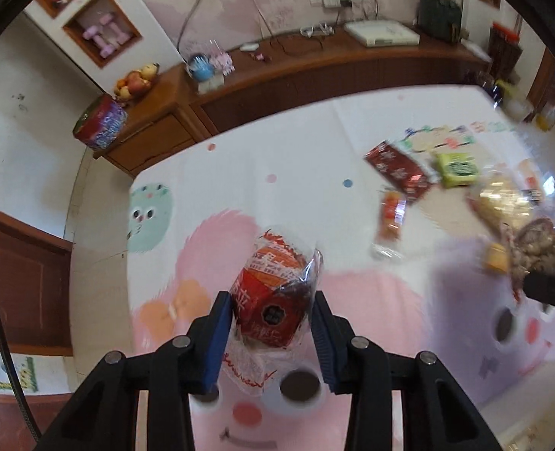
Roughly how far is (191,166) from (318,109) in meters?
0.200

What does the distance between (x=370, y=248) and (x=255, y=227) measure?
12.6cm

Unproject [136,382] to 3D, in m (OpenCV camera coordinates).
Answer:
(-0.049, 0.054, 0.057)

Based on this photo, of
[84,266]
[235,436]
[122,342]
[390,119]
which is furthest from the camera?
[84,266]

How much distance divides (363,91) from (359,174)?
40.21 inches

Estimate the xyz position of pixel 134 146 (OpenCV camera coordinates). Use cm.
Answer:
(-63.1, -36.4, 86.6)

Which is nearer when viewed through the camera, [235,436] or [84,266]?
[235,436]

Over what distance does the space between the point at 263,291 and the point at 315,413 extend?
17.8 centimetres

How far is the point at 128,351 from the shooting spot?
0.954 m

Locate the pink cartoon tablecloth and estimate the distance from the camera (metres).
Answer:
[363,305], 0.207 metres

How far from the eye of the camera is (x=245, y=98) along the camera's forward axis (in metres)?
0.947

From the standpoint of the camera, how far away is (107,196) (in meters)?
1.408

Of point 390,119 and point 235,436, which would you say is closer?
point 235,436

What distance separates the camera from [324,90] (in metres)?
0.966

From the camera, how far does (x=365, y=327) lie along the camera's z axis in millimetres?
199

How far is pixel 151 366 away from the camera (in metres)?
0.057

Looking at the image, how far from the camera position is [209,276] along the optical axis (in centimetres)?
25.6

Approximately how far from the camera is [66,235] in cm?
133.9
